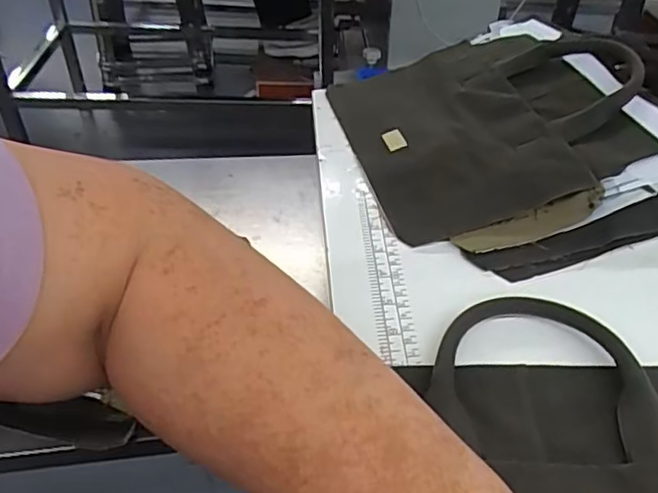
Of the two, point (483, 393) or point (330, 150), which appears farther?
point (330, 150)

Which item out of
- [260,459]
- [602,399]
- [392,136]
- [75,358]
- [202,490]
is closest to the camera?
[260,459]

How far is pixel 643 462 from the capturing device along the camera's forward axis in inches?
11.27

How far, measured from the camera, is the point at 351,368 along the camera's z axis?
246mm

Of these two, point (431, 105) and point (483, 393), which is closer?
point (483, 393)

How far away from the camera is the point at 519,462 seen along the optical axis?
0.289m

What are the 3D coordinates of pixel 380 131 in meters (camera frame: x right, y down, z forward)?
(0.045, -0.099, 0.525)

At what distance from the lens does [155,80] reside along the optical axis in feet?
7.147

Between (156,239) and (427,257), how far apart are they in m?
0.218

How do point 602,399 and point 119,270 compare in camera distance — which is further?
point 602,399

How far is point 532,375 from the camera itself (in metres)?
0.338

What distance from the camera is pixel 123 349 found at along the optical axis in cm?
24.9

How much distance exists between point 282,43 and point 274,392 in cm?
196.7

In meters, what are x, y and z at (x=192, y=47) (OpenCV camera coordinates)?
(-0.437, -0.651, 2.061)

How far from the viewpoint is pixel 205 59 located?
2080 millimetres

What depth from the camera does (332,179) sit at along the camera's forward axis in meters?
0.523

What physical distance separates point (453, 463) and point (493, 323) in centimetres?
14.5

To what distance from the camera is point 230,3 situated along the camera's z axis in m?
2.540

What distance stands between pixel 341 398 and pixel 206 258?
0.079 meters

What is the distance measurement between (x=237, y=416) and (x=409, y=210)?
24.7 centimetres

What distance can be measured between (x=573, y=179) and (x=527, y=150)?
0.051 metres

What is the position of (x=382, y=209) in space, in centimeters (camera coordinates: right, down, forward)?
(4.1, -2.8, 45.7)

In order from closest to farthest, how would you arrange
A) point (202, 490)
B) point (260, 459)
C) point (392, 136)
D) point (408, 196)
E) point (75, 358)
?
point (260, 459) → point (75, 358) → point (408, 196) → point (392, 136) → point (202, 490)
